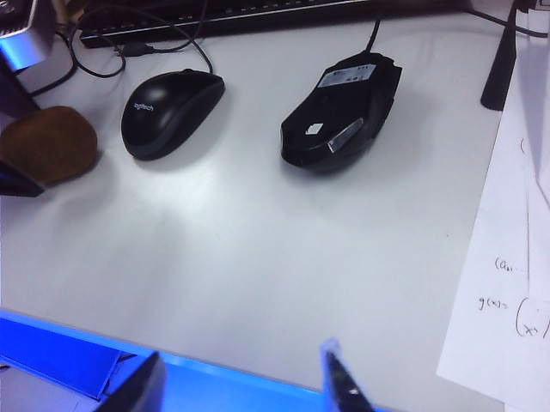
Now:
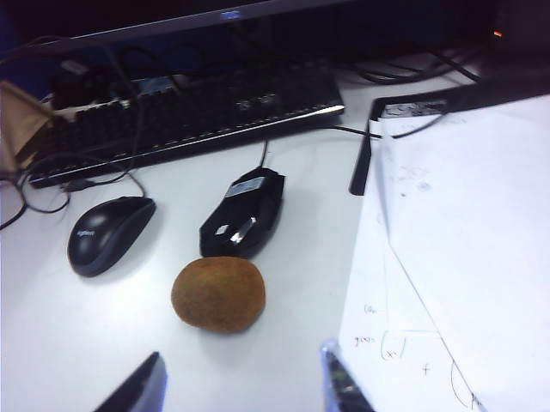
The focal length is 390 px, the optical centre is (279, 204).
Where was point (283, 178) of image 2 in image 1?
[399, 70]
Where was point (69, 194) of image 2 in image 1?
[124, 59]
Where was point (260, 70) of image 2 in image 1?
out of view
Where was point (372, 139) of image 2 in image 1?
[519, 35]
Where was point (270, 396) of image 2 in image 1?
[359, 348]
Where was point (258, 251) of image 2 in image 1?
[352, 165]
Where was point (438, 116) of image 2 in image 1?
out of view
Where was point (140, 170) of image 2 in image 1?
[207, 41]
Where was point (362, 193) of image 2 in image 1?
[499, 107]
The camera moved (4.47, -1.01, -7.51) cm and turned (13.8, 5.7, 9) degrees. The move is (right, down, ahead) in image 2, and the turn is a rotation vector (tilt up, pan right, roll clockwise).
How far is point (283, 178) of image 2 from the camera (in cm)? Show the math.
Match in image 1: (399, 70)
Lens distortion: small
Corrected for the turn = (399, 70) rotated by (-13.8, -5.7, -9) degrees = (339, 158)
Shift in x = 339 - 283 = 56 px
Pixels from centre = 339 - 279 = 60 px
Depth = (focal length * move right - pixels from centre * move ahead) / shift = (390 * 4.47 - 60 * (-7.51)) / 56 = (1743.3 - (-450.6)) / 56 = 2193.9 / 56 = 39.2 cm
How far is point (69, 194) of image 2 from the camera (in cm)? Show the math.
Match in image 1: (124, 59)
Lens distortion: small
Corrected for the turn = (124, 59) rotated by (-13.8, -5.7, -9) degrees = (73, 183)
Shift in y = 183 - 194 = -11 px
Pixels from centre = 183 - 204 = -21 px
Depth = (focal length * move down - pixels from centre * move ahead) / shift = (390 * (-1.01) - (-21) * (-7.51)) / (-11) = (-393.9 - 157.71) / (-11) = -551.61 / (-11) = 50.1 cm
